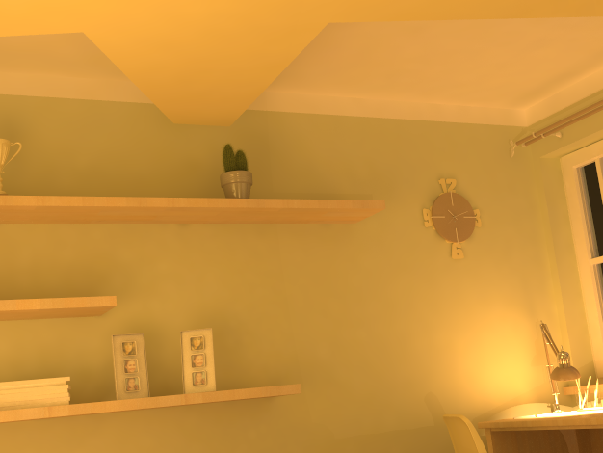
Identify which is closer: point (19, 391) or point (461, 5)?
point (461, 5)

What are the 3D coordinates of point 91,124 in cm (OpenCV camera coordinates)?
(-93, -45, 377)

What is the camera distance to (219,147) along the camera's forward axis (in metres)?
4.01

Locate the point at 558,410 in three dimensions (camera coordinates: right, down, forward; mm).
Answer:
(1302, 931, 4335)

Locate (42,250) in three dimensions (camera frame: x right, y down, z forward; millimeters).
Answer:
(-1077, 98, 3558)

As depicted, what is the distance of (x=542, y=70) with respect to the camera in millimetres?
4287

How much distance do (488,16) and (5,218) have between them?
2.02 m

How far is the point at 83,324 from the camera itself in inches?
140

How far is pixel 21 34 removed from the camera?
2.78m

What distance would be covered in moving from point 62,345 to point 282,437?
1052 mm

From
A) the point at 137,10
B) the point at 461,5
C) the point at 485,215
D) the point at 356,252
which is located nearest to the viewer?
the point at 137,10

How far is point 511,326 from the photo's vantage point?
4.49 metres

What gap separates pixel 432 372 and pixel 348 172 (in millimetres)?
1079

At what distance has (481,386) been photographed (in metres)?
4.32

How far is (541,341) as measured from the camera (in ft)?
14.9

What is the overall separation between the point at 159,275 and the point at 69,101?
857 mm

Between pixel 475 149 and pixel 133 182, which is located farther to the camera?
pixel 475 149

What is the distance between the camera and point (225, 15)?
2797 millimetres

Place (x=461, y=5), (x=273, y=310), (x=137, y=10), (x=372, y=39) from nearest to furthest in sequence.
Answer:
(x=137, y=10) < (x=461, y=5) < (x=372, y=39) < (x=273, y=310)

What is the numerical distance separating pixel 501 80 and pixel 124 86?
189 centimetres

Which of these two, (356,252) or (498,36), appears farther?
(356,252)

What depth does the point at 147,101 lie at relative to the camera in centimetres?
391

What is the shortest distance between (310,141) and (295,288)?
750 millimetres
